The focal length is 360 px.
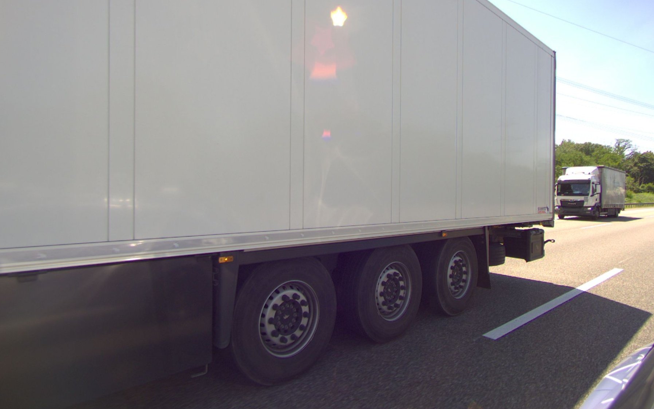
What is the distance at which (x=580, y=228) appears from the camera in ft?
54.5

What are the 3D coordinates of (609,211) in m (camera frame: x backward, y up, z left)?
(-26.87, -0.48, -21.05)

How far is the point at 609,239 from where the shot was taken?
12.7 metres

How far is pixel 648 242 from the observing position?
1194cm

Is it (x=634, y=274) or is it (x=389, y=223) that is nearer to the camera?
(x=389, y=223)

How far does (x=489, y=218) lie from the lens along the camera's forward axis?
481 centimetres

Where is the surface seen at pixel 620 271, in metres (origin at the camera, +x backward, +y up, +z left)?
(-7.18, -1.28, -5.82)

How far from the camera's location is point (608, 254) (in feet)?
30.6

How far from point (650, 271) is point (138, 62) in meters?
9.28

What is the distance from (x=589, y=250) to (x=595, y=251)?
296 mm

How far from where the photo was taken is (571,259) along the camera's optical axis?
8525 millimetres

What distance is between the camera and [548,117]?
20.2 feet

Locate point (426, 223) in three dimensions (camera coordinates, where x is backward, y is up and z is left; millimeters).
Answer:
(-3829, -193, -1060)

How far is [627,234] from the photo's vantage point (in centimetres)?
1413

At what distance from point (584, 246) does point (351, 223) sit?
10.6 meters

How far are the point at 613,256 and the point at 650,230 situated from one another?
10.3 metres

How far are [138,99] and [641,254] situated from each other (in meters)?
11.8

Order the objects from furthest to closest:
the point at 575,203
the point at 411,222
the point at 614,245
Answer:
the point at 575,203, the point at 614,245, the point at 411,222

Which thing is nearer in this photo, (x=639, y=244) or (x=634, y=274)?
(x=634, y=274)

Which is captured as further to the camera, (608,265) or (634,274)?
(608,265)

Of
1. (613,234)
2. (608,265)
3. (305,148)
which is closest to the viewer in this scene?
(305,148)

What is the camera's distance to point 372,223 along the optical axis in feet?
10.9

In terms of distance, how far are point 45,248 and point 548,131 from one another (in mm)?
6929
